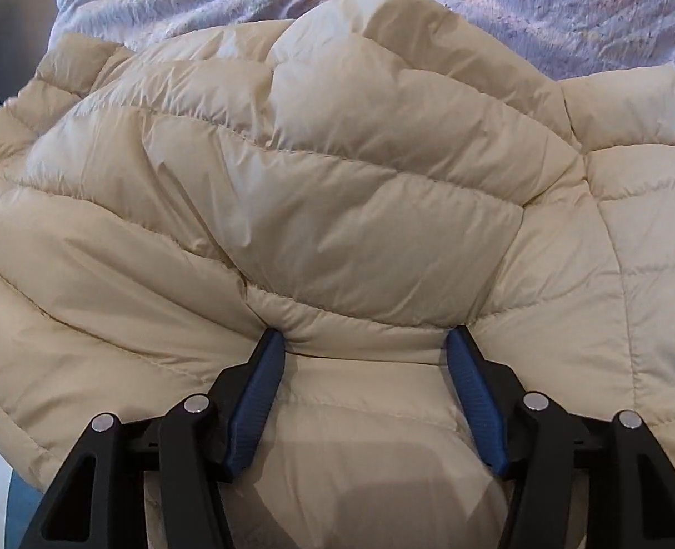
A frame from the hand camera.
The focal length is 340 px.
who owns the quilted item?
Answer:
Can't tell from the photo
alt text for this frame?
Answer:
A gripper with two blue-padded fingers presses into puffy, stitched fabric.
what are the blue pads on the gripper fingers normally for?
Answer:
Gripping things without slipping
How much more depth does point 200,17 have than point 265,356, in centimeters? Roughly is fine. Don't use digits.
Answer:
nineteen centimetres
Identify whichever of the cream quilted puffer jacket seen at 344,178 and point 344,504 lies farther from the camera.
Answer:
the cream quilted puffer jacket seen at 344,178
